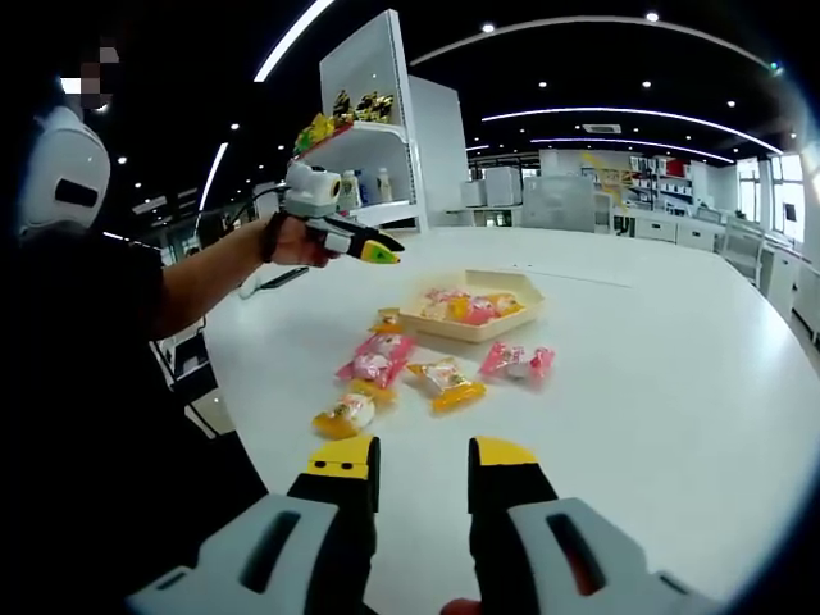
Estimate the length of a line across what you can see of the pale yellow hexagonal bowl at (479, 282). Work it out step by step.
Physical size ≈ 19.0 cm
Opposite edges: (401, 306), (541, 306)
Apparent size = 541 - 401 = 140 px
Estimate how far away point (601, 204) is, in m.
1.702
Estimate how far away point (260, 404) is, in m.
0.251
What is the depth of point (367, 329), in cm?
39.3
